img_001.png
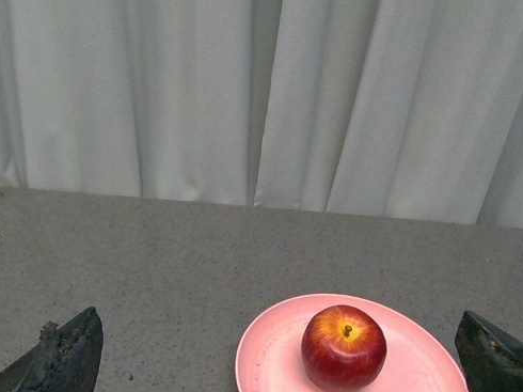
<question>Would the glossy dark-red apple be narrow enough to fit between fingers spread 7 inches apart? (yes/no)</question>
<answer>Yes.</answer>
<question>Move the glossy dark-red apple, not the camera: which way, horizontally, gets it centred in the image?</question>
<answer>Left.</answer>
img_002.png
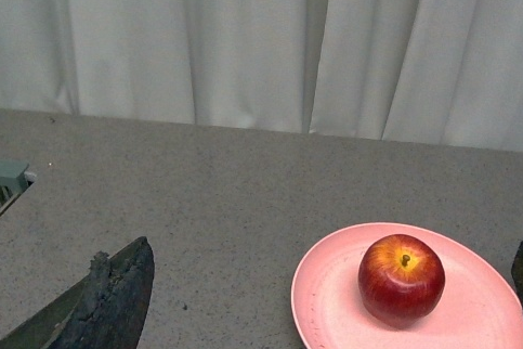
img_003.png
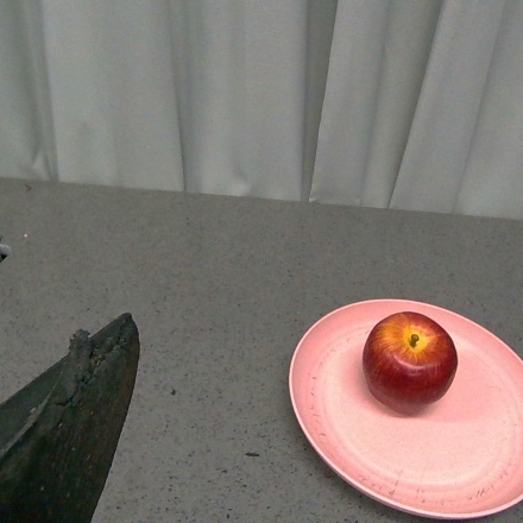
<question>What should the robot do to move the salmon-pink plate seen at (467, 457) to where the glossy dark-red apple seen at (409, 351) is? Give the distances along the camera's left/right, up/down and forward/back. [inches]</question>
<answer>1.8 inches to the left, 3.4 inches up and 0.3 inches forward.</answer>
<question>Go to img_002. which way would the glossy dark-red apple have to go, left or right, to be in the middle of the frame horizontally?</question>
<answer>Left.</answer>
